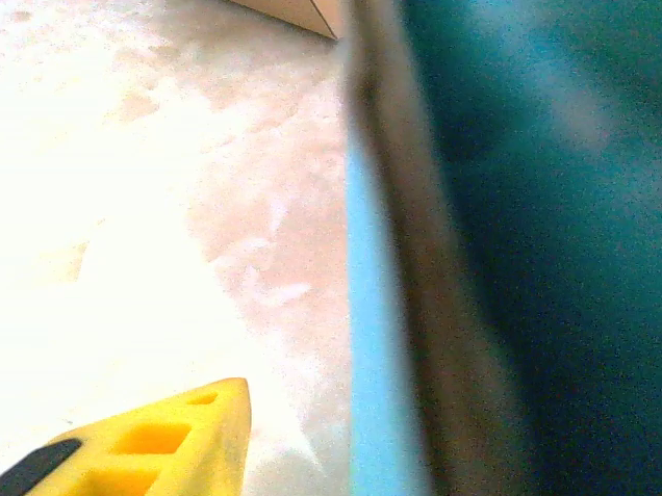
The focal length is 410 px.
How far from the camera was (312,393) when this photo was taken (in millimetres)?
131

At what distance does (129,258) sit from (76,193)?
1.89 inches

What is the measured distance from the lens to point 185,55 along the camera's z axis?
0.759 feet

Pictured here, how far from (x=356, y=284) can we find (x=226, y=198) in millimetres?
69

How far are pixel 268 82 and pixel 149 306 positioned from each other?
0.430ft

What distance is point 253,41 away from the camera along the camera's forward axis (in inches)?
9.28

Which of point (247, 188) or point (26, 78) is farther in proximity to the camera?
point (26, 78)

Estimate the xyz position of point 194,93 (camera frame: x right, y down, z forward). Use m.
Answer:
(-0.072, -0.081, 0.213)

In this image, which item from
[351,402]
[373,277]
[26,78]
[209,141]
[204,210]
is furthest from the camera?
[26,78]

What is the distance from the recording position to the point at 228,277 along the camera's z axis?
0.507 ft

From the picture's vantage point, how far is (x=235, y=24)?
0.807 ft

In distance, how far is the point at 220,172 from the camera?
18.3 centimetres

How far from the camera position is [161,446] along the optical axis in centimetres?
7.2

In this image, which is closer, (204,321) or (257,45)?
(204,321)

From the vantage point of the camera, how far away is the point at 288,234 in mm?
164

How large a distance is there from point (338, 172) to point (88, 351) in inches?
4.69

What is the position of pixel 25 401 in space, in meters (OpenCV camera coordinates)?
(-0.102, 0.051, 0.133)

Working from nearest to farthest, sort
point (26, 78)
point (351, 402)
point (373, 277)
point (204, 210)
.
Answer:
1. point (351, 402)
2. point (373, 277)
3. point (204, 210)
4. point (26, 78)

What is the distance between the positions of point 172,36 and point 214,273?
6.67 inches

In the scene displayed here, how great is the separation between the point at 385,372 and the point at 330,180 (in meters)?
0.088

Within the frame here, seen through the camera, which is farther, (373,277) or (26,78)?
(26,78)

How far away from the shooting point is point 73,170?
0.188 m

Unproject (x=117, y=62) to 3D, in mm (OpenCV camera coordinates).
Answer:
(-122, -106, 231)
